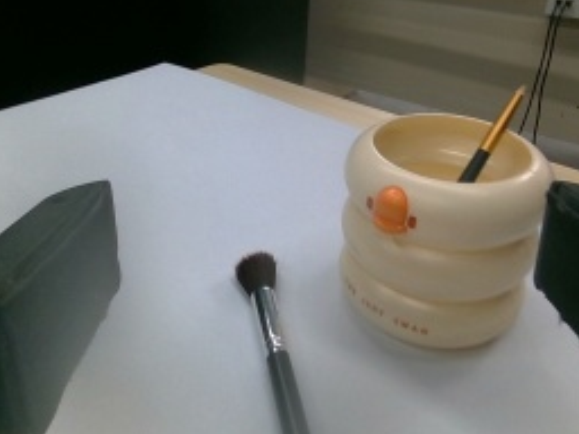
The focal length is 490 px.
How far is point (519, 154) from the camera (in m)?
0.247
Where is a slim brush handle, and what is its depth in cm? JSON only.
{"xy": [279, 362], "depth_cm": 23.9}
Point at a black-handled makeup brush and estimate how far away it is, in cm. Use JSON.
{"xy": [256, 267], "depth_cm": 29.3}
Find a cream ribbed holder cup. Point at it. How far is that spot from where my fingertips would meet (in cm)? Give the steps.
Where the fingertips would meet: pixel (322, 199), depth ≈ 11.2 cm
Cream ribbed holder cup: pixel (439, 252), depth ≈ 22.7 cm
Forward = object depth − fingertip depth = 22.7 − 11.2 = 11.5 cm
Right of the fingertips ≈ 6.3 cm
Down from the fingertips ≈ 3.1 cm
Total distance = √(forward² + right² + down²) = √(11.5² + 6.3² + 3.1²) = 13.5 cm
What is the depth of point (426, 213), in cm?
21.5
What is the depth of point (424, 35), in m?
1.569
